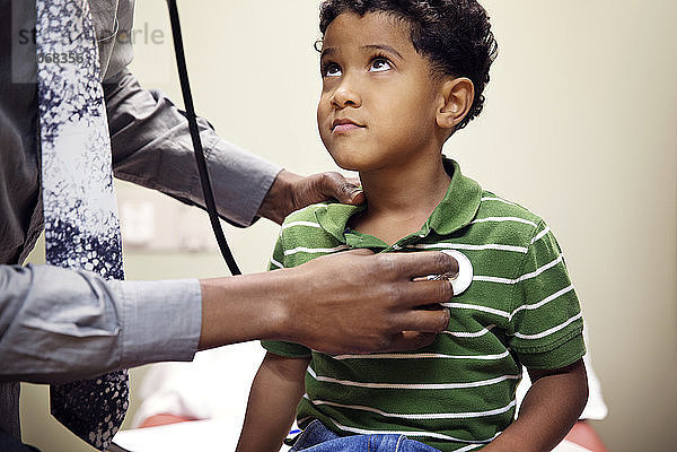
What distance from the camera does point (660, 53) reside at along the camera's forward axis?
2.45 meters

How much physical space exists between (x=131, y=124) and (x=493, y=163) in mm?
1516

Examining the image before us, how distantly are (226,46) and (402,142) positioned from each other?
159 cm

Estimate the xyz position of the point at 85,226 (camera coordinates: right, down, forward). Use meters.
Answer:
(-0.30, 0.00, 0.89)

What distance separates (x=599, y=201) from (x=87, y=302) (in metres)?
2.09

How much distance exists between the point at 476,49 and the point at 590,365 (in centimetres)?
156

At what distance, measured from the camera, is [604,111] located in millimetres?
2469

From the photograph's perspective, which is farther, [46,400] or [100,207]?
[46,400]

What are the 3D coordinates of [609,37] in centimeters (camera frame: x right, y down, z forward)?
(88, -61, 245)

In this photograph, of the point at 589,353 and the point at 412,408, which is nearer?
the point at 412,408

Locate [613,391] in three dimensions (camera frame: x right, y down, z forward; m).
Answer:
(0.92, 0.56, 2.53)

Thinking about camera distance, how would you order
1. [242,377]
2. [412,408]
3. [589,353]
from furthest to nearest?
[589,353] → [242,377] → [412,408]

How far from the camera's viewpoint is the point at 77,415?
92 cm

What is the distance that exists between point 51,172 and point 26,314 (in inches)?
9.7

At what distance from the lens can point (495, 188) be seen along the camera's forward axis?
98.0 inches

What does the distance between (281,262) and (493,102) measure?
5.25 ft

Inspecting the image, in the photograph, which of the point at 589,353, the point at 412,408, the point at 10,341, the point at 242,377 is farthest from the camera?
the point at 589,353

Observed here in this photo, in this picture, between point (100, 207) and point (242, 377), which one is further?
point (242, 377)

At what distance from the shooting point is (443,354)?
910 millimetres

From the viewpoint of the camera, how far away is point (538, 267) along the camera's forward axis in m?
0.92

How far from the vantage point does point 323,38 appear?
995 millimetres

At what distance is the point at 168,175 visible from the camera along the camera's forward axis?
1276 mm

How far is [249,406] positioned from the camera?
1022 millimetres
